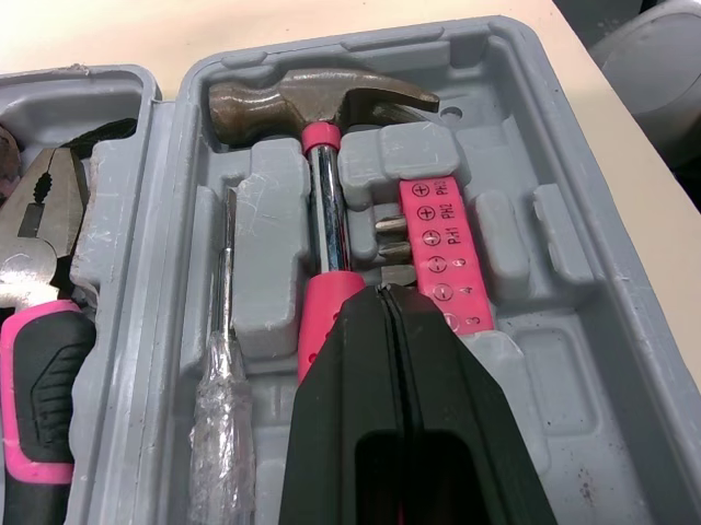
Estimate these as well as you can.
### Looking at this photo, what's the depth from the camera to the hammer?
That's 13.9 centimeters.

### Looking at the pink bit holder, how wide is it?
Just about 1.6 centimeters.

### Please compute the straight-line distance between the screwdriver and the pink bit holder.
Somewhere around 6.9 centimeters.

